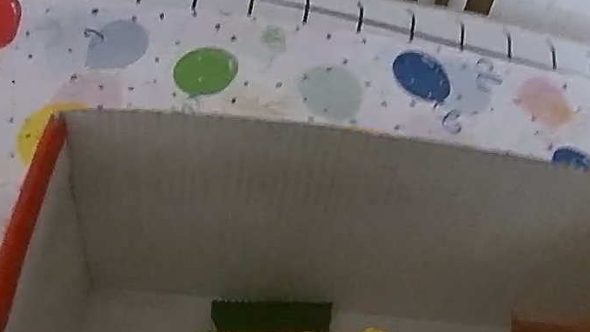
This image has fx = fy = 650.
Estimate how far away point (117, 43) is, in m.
0.396
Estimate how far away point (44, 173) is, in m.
0.200
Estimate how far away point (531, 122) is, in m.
0.399
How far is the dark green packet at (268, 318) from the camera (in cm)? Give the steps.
Actual size ~ 5.4 cm
Edge pixels: (210, 318), (332, 318)
Apparent size = 332 - 210 = 122 px
Depth = focal length * actual size / apparent size = 650 * 5.4 / 122 = 28.8 cm
